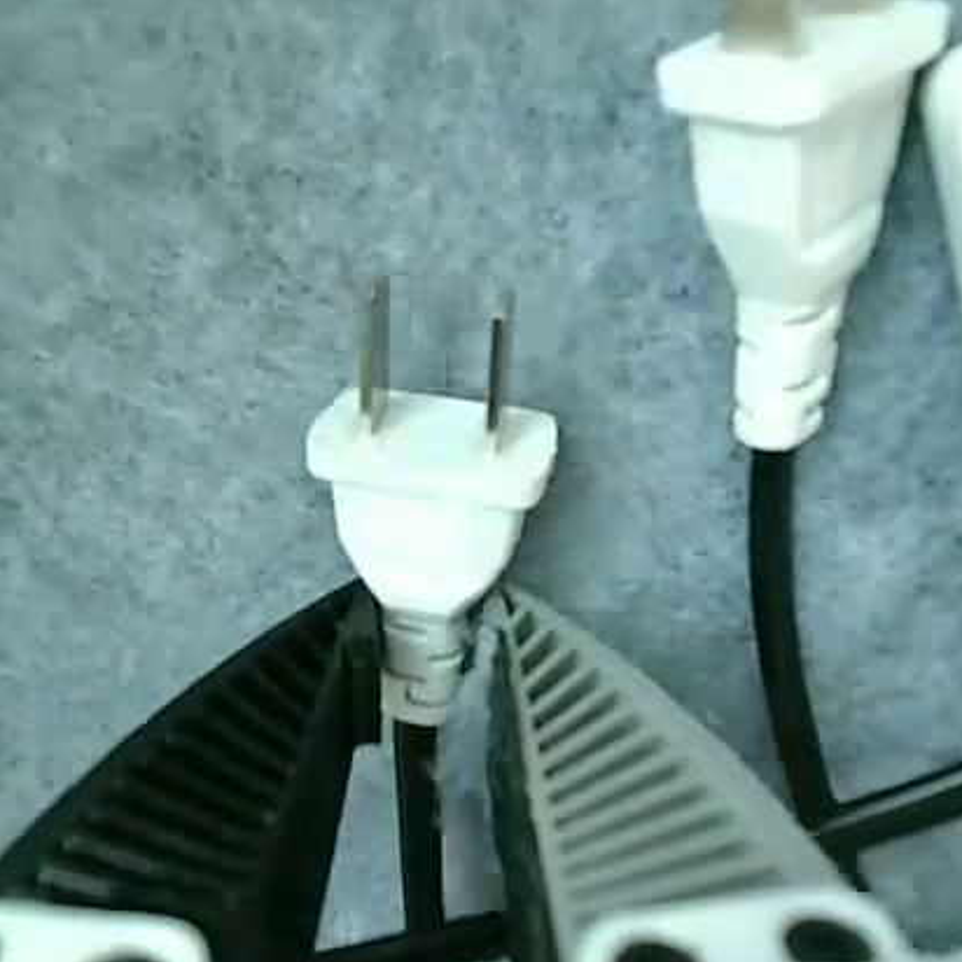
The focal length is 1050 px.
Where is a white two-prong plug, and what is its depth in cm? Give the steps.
Location: (437, 475)
Edge pixels: (307, 447), (517, 538)
Size in pixels = sqrt((517 - 307)^2 + (538 - 447)^2) = 229 px
True size: about 2.3 cm
Depth = focal length * true size / size in pixels = 1050 * 2.3 / 229 = 10.5 cm
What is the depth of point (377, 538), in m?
0.11
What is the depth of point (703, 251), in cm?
10.1
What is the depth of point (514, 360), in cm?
11.0
